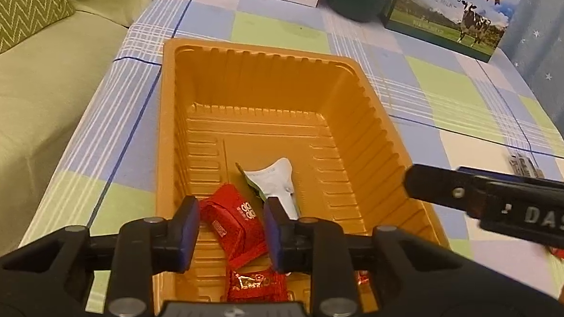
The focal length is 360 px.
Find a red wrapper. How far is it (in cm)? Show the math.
Pixel: (225, 211)
Edge pixels: (215, 192), (253, 259)
Size in the image = √((253 − 215)² + (259 − 192)²) = 77 px
Real size ≈ 6.0 cm
Distance from the camera = focal length × real size ÷ size in the image = 360 × 6.0 ÷ 77 = 28.1 cm
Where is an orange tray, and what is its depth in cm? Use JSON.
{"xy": [246, 106], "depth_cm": 39.2}
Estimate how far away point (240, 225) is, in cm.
25.8
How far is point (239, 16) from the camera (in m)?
0.54
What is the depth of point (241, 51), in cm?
35.9
